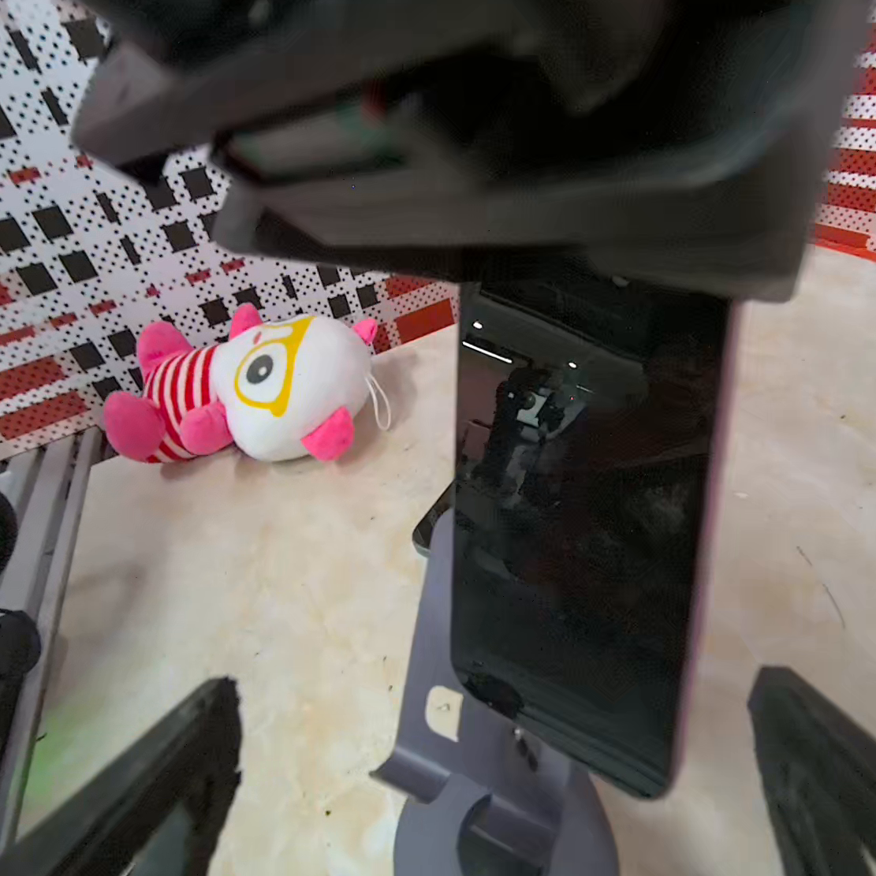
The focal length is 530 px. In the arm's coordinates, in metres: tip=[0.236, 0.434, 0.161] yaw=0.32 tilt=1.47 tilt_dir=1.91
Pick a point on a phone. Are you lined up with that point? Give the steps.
Phone: at (590, 372)
Going straight down, the gripper lands: below the image
Gap right in the image ≈ 0.027 m
Gap up in the image ≈ 0.053 m
Image right, in the arm's axes = (cos(yaw), sin(yaw)) = (cos(0.32), sin(0.32)) = (0.949, 0.315)
Image up, in the arm's axes = (-sin(yaw), cos(yaw)) = (-0.315, 0.949)
Move = gap right * image right + gap up * image up = 0.027 * (0.949, 0.315) + 0.053 * (-0.315, 0.949) = (0.009, 0.059) m
New position = tip + move = (0.236, 0.434) + (0.009, 0.059) = (0.245, 0.493) m
Distance to move = sqrt(0.009^2 + 0.059^2) = 0.060 m
Lined up (within 0.02 m)? 0.060 >= 0.02, so no
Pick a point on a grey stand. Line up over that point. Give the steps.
Grey stand: at (474, 855)
Going straight down, the gripper lands: below the image
Gap right in the image ≈ -0.027 m
Gap up in the image ≈ 0.032 m
Image right, in the arm's axes = (cos(yaw), sin(yaw)) = (cos(0.32), sin(0.32)) = (0.949, 0.315)
Image up, in the arm's axes = (-sin(yaw), cos(yaw)) = (-0.315, 0.949)
Move = gap right * image right + gap up * image up = -0.027 * (0.949, 0.315) + 0.032 * (-0.315, 0.949) = (-0.036, 0.022) m
New position = tip + move = (0.236, 0.434) + (-0.036, 0.022) = (0.200, 0.456) m
Distance to move = sqrt((-0.036)^2 + 0.022^2) = 0.042 m
Lined up before the move (within 0.02 m)? 0.042 >= 0.02, so no
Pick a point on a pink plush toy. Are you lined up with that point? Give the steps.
Pink plush toy: at (274, 392)
Going straight down, the gripper lands: below the image
Gap right in the image ≈ -0.162 m
Gap up in the image ≈ 0.264 m
Image right, in the arm's axes = (cos(yaw), sin(yaw)) = (cos(0.32), sin(0.32)) = (0.949, 0.315)
Image up, in the arm's axes = (-sin(yaw), cos(yaw)) = (-0.315, 0.949)
Move = gap right * image right + gap up * image up = -0.162 * (0.949, 0.315) + 0.264 * (-0.315, 0.949) = (-0.237, 0.200) m
New position = tip + move = (0.236, 0.434) + (-0.237, 0.200) = (-0.001, 0.634) m
Distance to move = sqrt((-0.237)^2 + 0.200^2) = 0.310 m
Lined up (within 0.02 m)? 0.310 >= 0.02, so no
